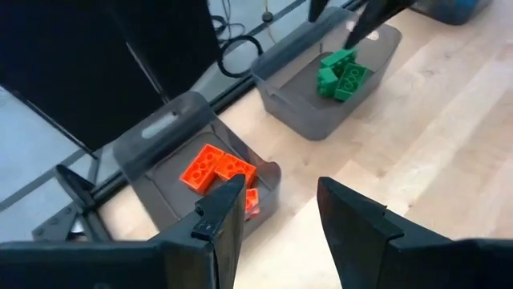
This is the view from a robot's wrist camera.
The gripper needs to line up with the orange block at 198,176; what side-to-side move does that take? I need it in inches. No need to be exact. Tell me briefly.
Answer: Should be 4 in to the left.
The orange block at 198,176: how far in front of the fingers, along the direction the hand points? I need it in inches. No need to be exact. Tell me briefly.
Answer: The orange block at 198,176: 9 in.
